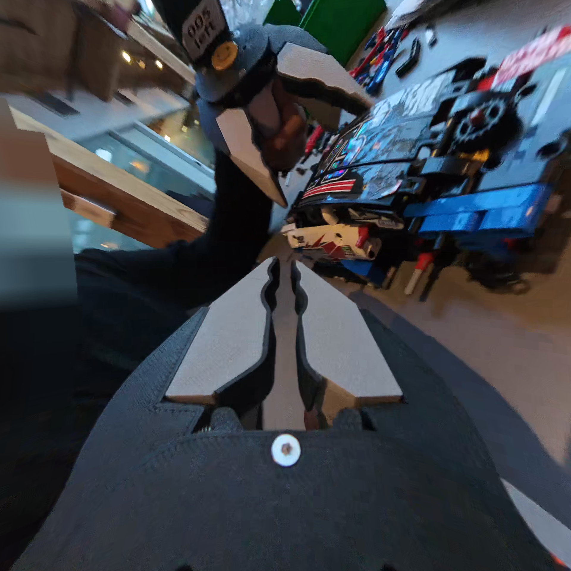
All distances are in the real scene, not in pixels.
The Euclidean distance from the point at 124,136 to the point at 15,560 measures 5.45 m.
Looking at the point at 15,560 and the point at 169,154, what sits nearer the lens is the point at 15,560.
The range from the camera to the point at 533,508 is 0.08 m.
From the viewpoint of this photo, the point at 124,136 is 4.11 m away.
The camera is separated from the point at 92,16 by 3.64 m.
